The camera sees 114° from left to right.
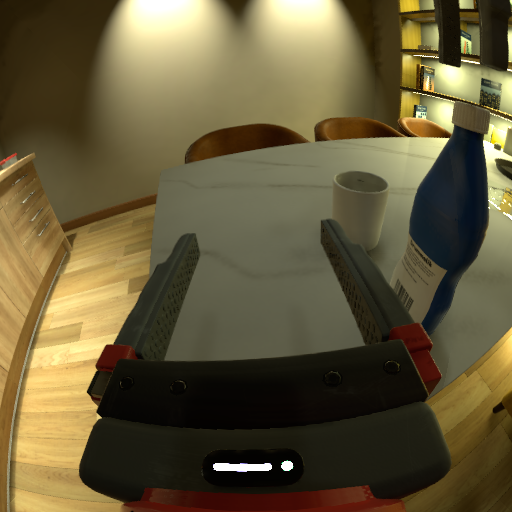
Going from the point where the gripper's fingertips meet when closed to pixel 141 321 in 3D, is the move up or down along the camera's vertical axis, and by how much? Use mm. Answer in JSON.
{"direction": "down", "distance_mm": 38}

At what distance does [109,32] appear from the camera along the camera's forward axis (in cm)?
128.4

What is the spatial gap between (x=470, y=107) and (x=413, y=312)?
188mm

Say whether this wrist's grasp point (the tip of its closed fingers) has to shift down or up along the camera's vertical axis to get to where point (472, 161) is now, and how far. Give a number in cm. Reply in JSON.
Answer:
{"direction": "up", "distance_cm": 5.5}

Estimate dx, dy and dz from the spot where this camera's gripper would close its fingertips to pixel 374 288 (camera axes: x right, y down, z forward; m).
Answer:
(0.045, 0.025, -0.074)

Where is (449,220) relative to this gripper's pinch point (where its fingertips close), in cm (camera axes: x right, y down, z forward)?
(14.3, -1.4, -1.4)

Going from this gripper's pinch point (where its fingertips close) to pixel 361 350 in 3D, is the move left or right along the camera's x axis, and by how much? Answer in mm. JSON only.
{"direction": "right", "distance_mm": 25}

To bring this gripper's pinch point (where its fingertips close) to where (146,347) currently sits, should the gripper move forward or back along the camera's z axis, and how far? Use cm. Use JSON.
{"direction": "back", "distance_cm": 8.4}

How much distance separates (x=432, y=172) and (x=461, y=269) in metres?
0.083

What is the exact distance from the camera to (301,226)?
16.38 inches

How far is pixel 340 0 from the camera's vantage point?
4.974ft

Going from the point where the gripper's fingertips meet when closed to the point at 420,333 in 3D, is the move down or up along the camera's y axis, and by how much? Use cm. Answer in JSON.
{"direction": "down", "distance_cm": 3.7}

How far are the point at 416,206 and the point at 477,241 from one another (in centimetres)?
6.4

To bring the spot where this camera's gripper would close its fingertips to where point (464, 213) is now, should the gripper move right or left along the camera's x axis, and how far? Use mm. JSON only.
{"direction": "right", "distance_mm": 148}

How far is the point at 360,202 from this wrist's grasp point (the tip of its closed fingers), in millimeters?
191

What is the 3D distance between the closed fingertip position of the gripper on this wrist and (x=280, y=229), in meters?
0.252

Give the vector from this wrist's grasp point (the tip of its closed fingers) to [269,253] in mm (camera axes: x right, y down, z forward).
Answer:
(17, 9, 201)

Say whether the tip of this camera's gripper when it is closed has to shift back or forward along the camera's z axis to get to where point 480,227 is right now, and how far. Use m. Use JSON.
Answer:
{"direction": "back", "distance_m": 0.029}

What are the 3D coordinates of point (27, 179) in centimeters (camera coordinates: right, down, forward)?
(-163.0, -54.6, 127.6)

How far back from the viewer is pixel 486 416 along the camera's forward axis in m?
0.608
